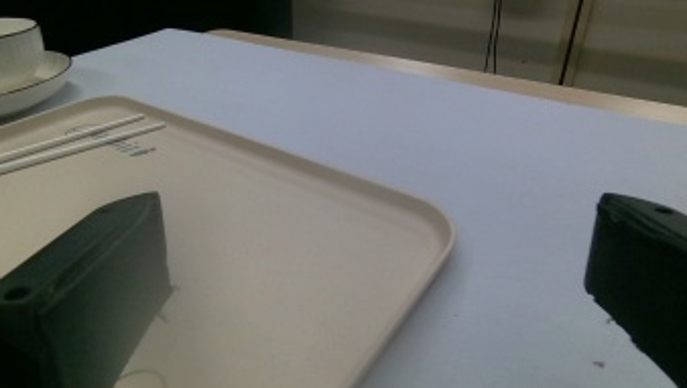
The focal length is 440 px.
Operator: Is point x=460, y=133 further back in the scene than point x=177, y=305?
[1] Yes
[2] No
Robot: [1]
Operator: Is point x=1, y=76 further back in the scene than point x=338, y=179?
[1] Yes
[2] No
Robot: [1]
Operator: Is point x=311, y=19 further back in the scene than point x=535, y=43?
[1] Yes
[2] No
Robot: [1]
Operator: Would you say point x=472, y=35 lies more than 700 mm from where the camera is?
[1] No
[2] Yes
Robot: [2]
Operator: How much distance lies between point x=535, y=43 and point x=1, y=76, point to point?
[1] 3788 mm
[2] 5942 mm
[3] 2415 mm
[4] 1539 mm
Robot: [4]
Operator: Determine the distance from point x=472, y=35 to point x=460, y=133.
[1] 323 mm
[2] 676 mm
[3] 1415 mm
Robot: [3]
